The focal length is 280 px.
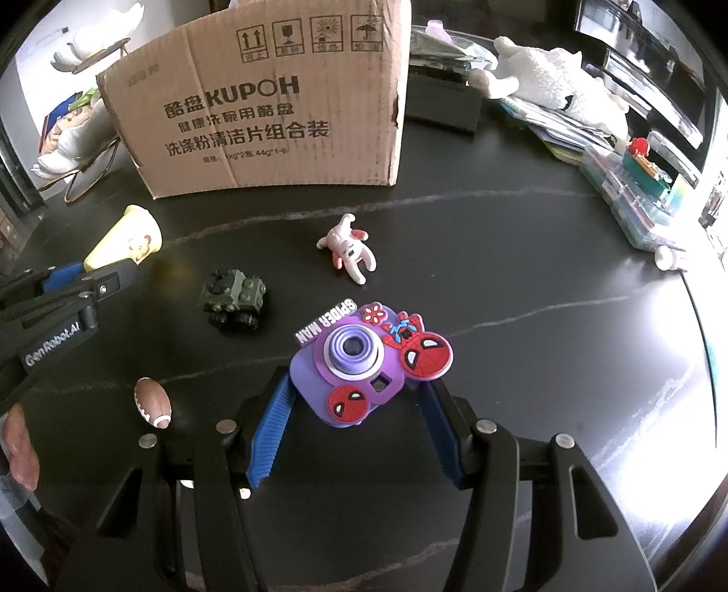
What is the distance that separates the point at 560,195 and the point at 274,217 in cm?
26.8

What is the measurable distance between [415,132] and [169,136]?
237 mm

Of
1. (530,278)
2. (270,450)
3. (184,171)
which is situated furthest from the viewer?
(184,171)

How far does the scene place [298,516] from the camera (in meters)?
0.100

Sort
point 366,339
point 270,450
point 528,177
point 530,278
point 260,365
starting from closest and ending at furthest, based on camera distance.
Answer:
point 270,450, point 366,339, point 260,365, point 530,278, point 528,177

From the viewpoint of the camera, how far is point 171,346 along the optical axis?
5.63 inches

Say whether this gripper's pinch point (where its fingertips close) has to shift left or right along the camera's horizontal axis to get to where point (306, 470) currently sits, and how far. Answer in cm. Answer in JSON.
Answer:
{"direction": "left", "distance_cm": 2.5}

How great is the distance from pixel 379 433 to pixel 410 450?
0.017m

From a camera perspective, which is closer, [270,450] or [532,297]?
[270,450]

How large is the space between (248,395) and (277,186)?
16.3cm

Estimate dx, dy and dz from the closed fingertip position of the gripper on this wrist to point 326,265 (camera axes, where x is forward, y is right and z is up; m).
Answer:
(0.040, -0.020, 0.056)

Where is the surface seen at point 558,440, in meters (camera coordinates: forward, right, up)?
(0.062, 0.063, -0.045)

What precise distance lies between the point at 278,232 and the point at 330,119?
0.084 m

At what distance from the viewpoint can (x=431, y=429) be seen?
0.094 meters

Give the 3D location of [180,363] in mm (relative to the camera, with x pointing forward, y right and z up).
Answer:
(138, -104, -39)

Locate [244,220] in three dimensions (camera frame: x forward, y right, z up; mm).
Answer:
(193, -84, 57)

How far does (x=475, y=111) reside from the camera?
0.250 m

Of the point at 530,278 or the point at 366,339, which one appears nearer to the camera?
the point at 366,339

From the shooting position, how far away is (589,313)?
0.482 ft

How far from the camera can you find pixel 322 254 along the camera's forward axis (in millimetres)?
174

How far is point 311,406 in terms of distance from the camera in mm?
104

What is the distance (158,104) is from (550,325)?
307 millimetres

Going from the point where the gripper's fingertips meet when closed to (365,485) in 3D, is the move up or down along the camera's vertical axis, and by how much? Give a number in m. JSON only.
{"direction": "down", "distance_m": 0.051}

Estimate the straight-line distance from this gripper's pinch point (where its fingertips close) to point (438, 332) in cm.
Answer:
4.9

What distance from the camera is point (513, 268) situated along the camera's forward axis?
0.166 metres

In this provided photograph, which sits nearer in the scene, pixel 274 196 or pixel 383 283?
pixel 383 283

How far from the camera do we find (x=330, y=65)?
0.118 m
